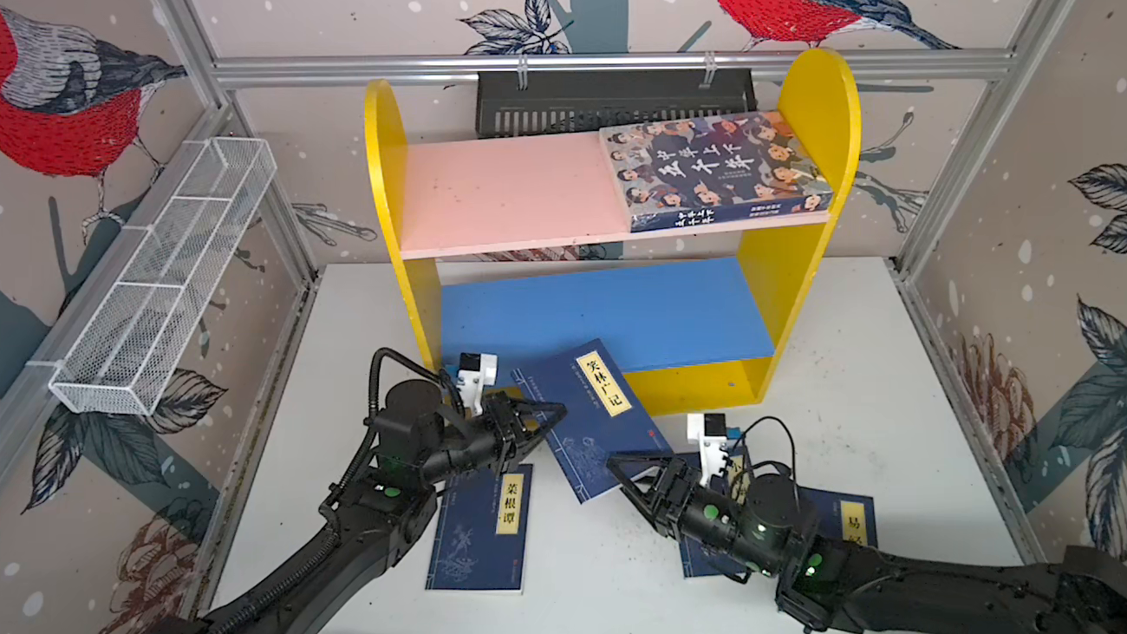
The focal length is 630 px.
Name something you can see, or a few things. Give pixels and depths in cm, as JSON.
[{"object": "colourful portrait cover book", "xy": [727, 168], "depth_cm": 73.4}, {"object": "black mesh tray", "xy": [550, 103], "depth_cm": 96.2}, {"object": "white wire mesh basket", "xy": [127, 351], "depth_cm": 71.5}, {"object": "aluminium horizontal frame bar", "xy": [234, 69], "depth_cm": 91.9}]
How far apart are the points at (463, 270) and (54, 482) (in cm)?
70.5
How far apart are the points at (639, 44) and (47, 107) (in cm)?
74.6
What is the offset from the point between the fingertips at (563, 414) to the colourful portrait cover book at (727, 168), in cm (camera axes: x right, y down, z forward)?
19.3, -29.2, -4.0
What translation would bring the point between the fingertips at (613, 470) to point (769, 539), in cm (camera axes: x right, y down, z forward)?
14.1, 3.2, -14.3
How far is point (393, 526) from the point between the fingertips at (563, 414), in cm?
25.1
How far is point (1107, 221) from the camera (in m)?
0.778
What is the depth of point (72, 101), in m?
0.720
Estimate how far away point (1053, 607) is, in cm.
45.9
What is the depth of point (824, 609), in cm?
60.8
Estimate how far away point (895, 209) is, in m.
1.177
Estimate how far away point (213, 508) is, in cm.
96.6
